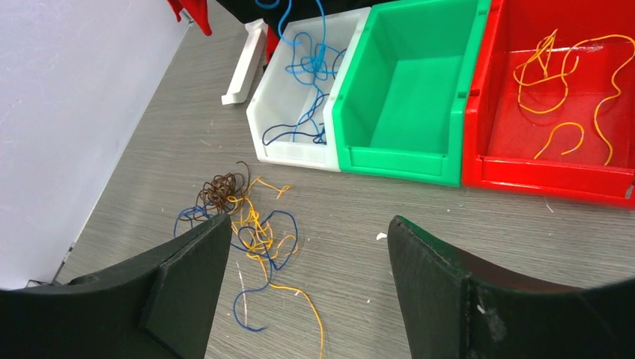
Operator: Could the fingertips reach the green bin located at 404,93 only by traveling more than 10 centimetres in a straight line? Reply YES or NO.
Robot: YES
Operator: In camera terms, the target is the red plastic bin located at 508,132: what left/right, up/down and forward/back move should the white plastic bin located at 283,99 make to get there? Measure in cm. Count right and down and forward as positive.
Robot: (+22.0, +6.2, -12.1)
